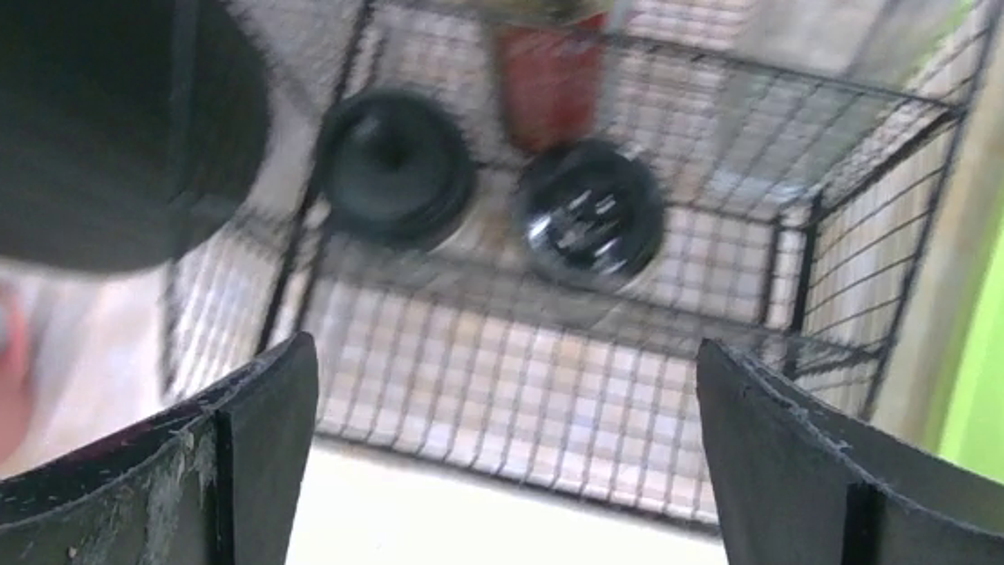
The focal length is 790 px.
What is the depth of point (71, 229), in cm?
34.0
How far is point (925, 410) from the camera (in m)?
0.398
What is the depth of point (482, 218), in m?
0.429
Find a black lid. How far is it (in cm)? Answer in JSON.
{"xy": [395, 174], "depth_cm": 28.7}
